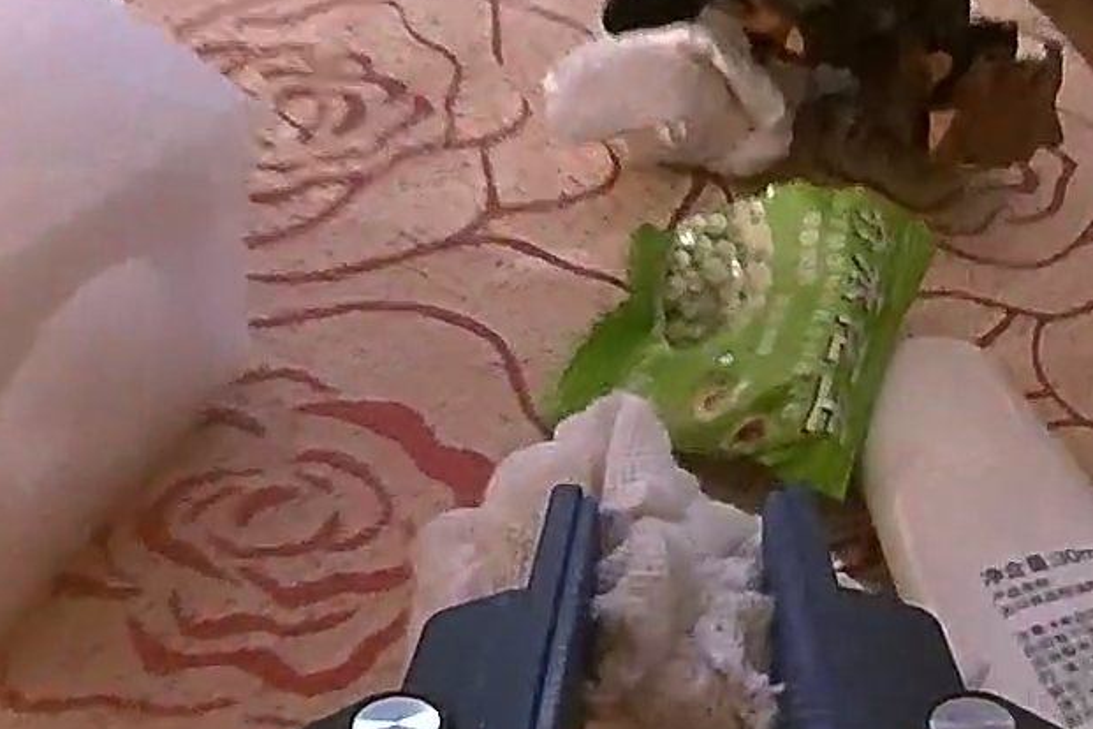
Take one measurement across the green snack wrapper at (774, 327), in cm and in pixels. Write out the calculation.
Real size ≈ 4.8 cm
Edges: (627, 276), (887, 367)
Size in the image = √((887 − 627)² + (367 − 276)²) = 275 px
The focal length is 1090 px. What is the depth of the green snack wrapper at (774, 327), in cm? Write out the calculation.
Depth = focal length × real size ÷ size in the image = 1090 × 4.8 ÷ 275 = 19.0 cm
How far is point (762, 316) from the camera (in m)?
0.18
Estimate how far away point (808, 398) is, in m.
0.17
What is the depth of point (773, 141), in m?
0.23
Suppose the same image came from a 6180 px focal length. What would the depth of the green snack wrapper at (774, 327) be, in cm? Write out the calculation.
Depth = focal length × real size ÷ size in the image = 6180 × 4.8 ÷ 275 = 107.9 cm
